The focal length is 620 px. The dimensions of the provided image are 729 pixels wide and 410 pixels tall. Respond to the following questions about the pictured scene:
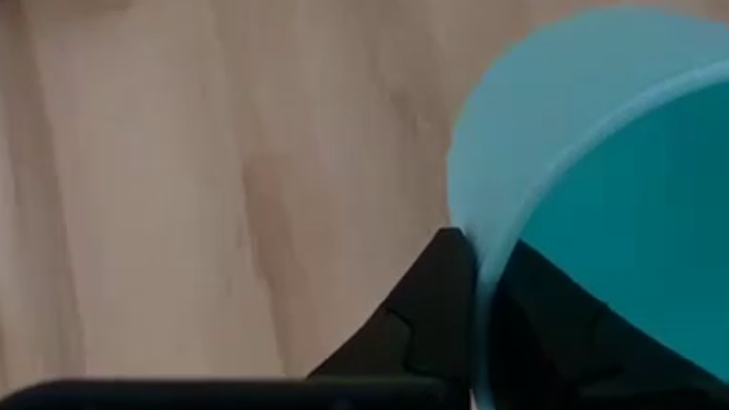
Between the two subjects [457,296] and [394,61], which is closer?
[457,296]

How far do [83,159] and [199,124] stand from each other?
73 millimetres

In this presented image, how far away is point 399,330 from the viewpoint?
0.070 m

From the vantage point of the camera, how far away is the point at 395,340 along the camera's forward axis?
68 mm

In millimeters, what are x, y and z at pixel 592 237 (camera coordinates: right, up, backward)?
(53, -8, -139)

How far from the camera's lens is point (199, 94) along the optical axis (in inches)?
14.79

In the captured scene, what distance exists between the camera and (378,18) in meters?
0.363

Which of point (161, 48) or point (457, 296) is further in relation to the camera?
point (161, 48)

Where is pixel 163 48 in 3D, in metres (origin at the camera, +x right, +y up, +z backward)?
(-0.120, 0.095, -0.378)

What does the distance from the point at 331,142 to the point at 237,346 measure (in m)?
0.130

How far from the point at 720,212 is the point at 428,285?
0.287 ft

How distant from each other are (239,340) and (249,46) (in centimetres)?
17.3

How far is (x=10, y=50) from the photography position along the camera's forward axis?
38.9 cm

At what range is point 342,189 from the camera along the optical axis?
0.366 m

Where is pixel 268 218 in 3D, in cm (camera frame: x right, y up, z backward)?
(-5.5, -0.7, -37.1)

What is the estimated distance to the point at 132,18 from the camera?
14.98 inches

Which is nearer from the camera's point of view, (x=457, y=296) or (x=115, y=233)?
(x=457, y=296)

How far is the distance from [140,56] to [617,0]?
0.283 meters

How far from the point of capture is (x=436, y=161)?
36.0 centimetres

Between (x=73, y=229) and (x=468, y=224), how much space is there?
0.337 meters

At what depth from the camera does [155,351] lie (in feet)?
1.244
